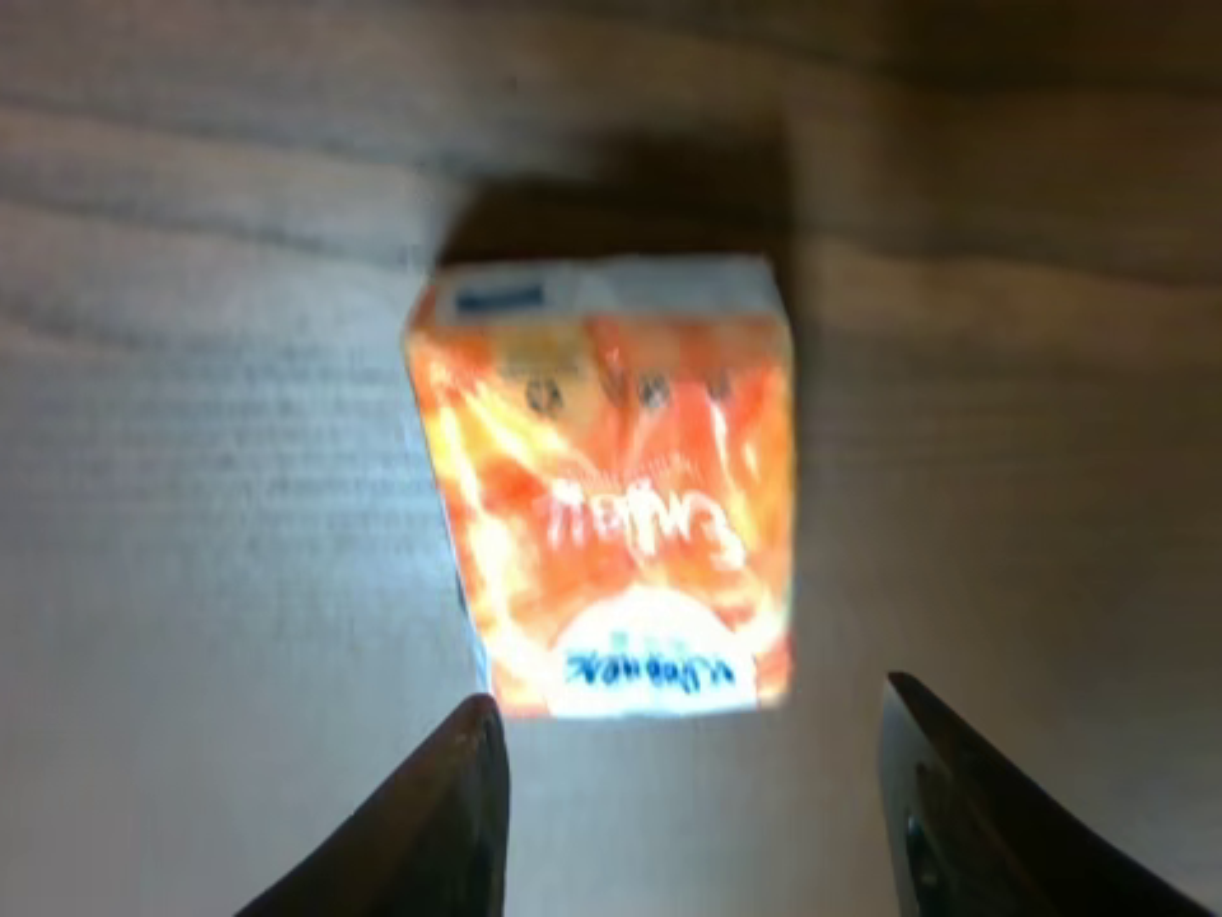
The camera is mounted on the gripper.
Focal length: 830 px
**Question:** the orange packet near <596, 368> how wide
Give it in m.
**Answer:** 0.050 m

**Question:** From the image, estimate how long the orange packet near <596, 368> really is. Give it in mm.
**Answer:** 71 mm

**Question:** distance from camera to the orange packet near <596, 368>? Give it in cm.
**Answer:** 10.7 cm

